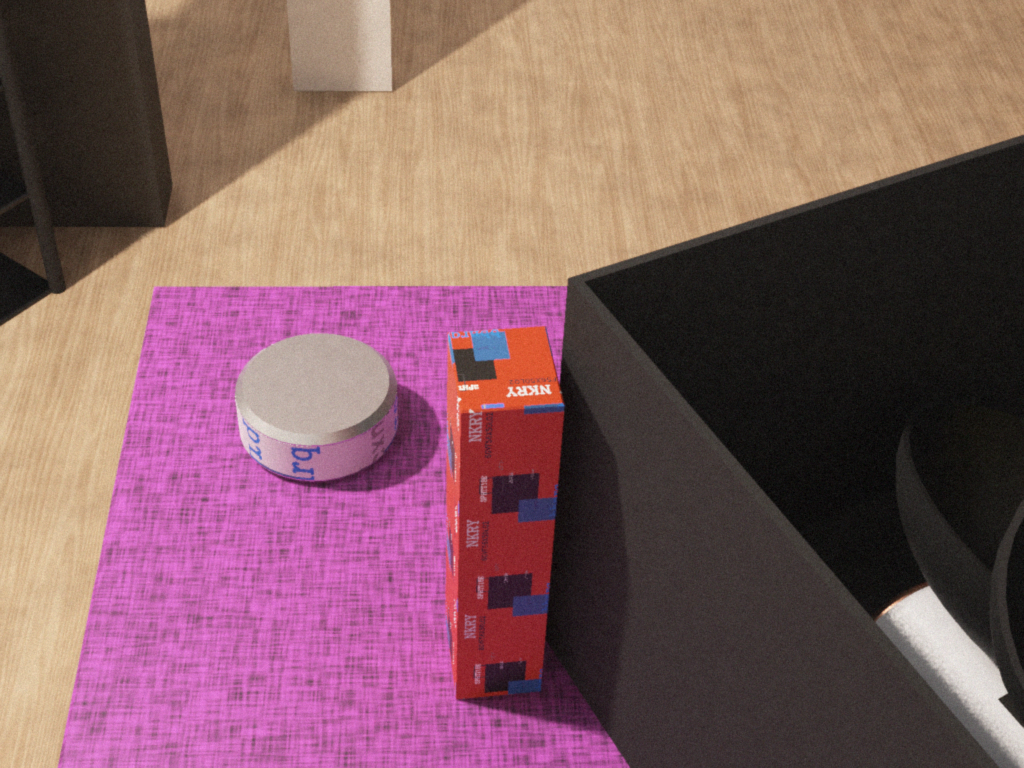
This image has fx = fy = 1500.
How far off is the box at 500,506 from whoever took this picture, in centimeters? A rough figure will do. Don't use digits.
Answer:
Sixty centimetres.
Determine the distance from the can at 317,407 to the spot at 573,623. Report lengths in centimeters. A rough figure will do. Don't use digits.
Answer:
Nineteen centimetres.
Let me know the depth of the can at 317,407. Report lengths in centimeters. A rough figure will do. Don't use digits.
Answer:
Seventy-seven centimetres.
Next: the spot at 573,623 or the spot at 213,318, which is closer to the camera?
Answer:
The spot at 573,623.
